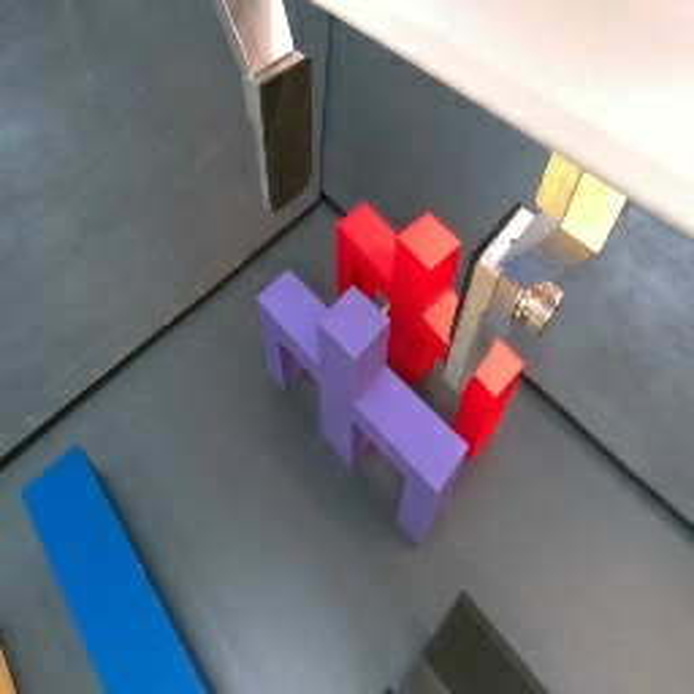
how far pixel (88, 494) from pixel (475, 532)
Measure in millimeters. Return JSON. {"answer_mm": 252}
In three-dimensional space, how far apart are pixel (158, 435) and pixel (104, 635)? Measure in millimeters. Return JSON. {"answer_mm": 117}
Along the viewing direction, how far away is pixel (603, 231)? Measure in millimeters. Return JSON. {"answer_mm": 96}
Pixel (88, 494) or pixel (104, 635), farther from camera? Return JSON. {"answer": "pixel (88, 494)"}
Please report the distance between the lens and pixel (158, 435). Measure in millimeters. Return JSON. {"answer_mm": 321}
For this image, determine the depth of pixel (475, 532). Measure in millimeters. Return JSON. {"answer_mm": 288}
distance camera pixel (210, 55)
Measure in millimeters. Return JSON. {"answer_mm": 369}
